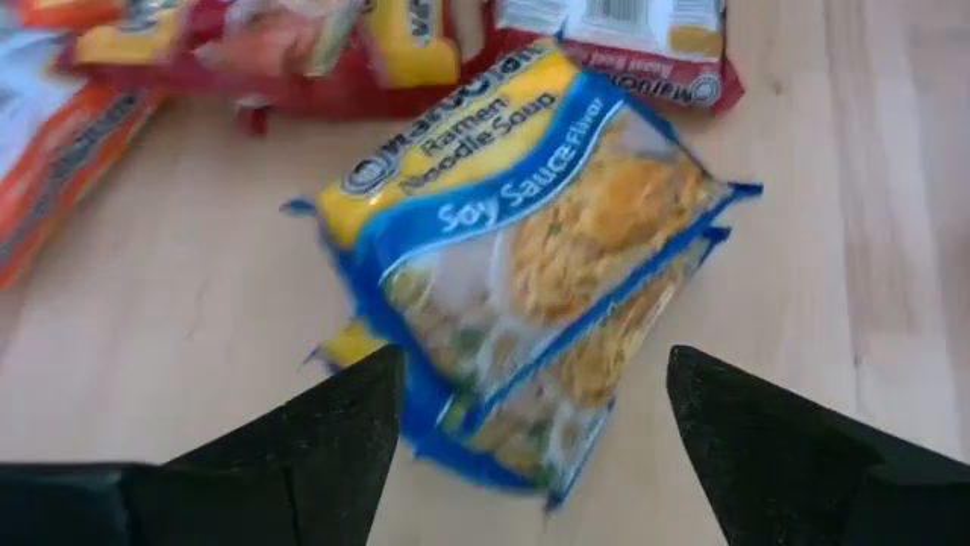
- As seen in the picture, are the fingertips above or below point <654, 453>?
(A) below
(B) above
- B
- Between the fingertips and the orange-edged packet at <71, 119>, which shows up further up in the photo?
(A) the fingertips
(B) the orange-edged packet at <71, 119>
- B
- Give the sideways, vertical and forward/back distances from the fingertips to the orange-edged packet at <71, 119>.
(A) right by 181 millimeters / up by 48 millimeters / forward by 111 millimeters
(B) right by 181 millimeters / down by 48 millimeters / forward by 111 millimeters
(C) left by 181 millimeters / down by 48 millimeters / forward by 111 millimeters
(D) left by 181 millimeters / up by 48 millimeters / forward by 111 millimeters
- D
